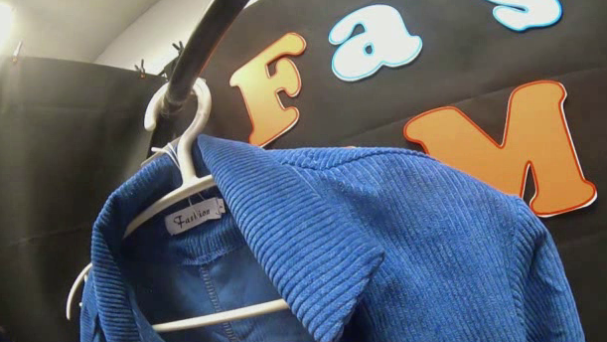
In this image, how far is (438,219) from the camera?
0.529 feet

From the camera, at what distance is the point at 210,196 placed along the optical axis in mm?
217

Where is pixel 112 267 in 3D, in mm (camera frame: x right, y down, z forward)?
(-145, 72, 194)

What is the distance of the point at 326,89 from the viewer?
0.817 metres

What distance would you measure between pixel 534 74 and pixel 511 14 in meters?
0.194

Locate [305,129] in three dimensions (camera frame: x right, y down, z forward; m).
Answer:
(0.003, -0.125, 0.842)

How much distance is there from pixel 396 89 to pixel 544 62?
1.233 feet

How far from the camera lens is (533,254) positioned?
144 millimetres

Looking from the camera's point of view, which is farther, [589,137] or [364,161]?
[589,137]

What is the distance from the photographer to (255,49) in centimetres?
95.7

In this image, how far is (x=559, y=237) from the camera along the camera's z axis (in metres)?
0.525

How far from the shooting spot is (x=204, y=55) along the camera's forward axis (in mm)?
176

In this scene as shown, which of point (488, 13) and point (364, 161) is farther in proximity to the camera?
point (488, 13)

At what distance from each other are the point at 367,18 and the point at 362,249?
81.3cm

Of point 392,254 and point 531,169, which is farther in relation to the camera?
point 531,169

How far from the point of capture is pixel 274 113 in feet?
2.964
